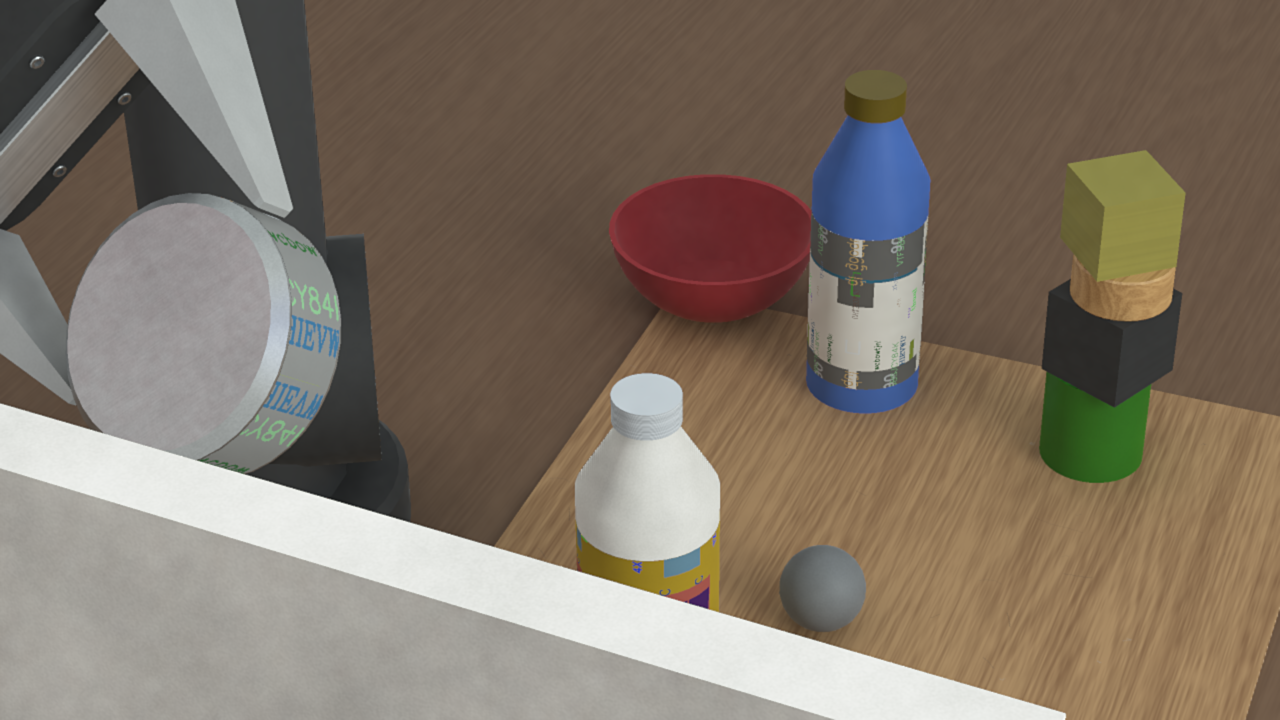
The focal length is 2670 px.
Prompt: Tell me how far into the scene the block near <1122, 215> sits, measured from the camera. In metres, please.
Response: ~1.23 m

Prompt: Please report the distance between the lens and the cube near <1107, 347>. In metres, please.
Response: ~1.27 m

Prompt: Is the bottle near <868, 254> nearer the camera than pixel <149, 93>, or is it the reverse?
Response: Pixel <149, 93>

Prompt: How far off is pixel <149, 93> from the block near <1122, 215> in metres?
Response: ~0.44 m

Prompt: Could you tell me how far apart the cube near <1107, 347> and the bowl near <712, 245> really are in metres?
Response: ~0.29 m

